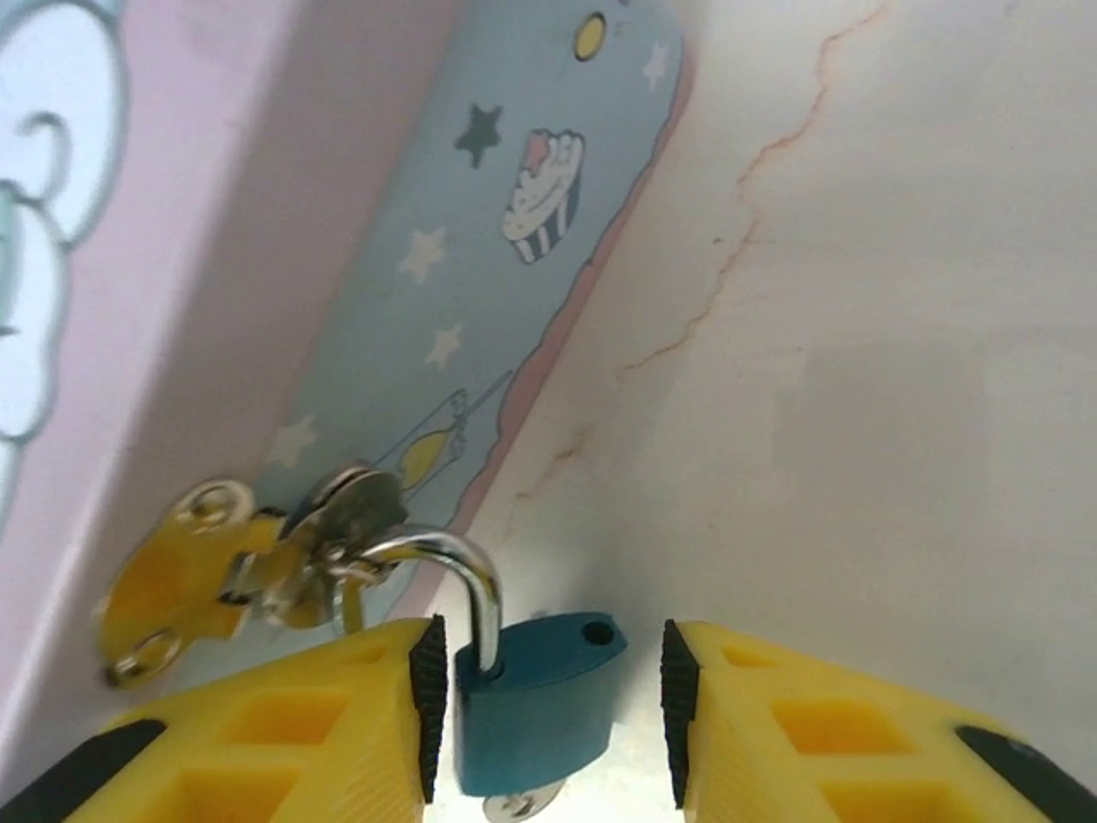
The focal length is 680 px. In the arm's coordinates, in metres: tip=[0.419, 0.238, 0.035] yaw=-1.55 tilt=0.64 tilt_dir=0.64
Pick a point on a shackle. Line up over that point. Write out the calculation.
Shackle: pixel (460, 563)
Where the gripper would land: (572, 639)
Offset right in the picture ~ -0.009 m
Offset up in the picture ~ 0.013 m
Picture right, in the arm's axes = (cos(yaw), sin(yaw)) = (cos(-1.55), sin(-1.55)) = (0.021, -1.000)
Picture up, in the arm's axes = (-sin(yaw), cos(yaw)) = (1.000, 0.021)
Move = offset right * picture right + offset up * picture up = -0.009 * (0.021, -1.000) + 0.013 * (1.000, 0.021) = (0.013, 0.009) m
New position = tip + move = (0.419, 0.238) + (0.013, 0.009) = (0.432, 0.247) m
Length of the move = sqrt(0.013**2 + 0.009**2) = 0.016 m
Already lined up (within 0.02 m)? 0.016 < 0.02, so yes
